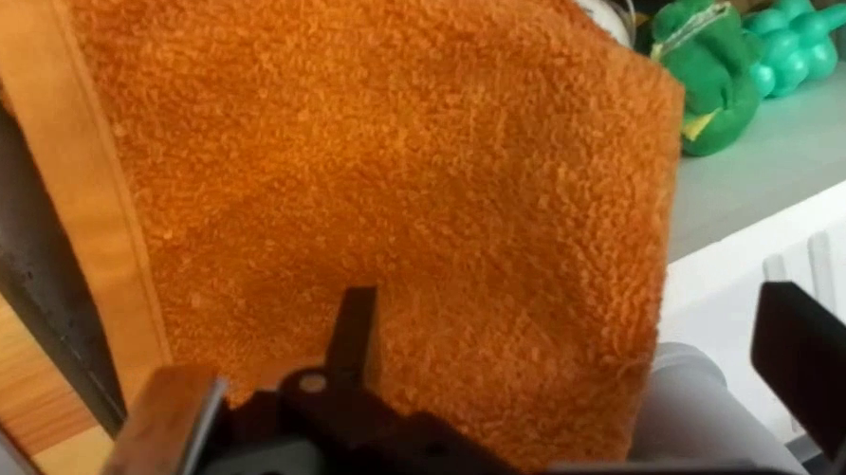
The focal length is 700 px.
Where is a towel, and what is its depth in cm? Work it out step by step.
Position in the image: (383, 141)
Edges: (43, 182), (674, 182)
Size in the image = 674 − 43 = 631 px
Physical size ≈ 13.8 cm
Depth = focal length × physical size / size in the image = 700 × 13.8 / 631 = 15.3 cm
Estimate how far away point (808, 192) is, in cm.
23.0
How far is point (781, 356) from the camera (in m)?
0.142
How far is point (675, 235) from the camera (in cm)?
23.2
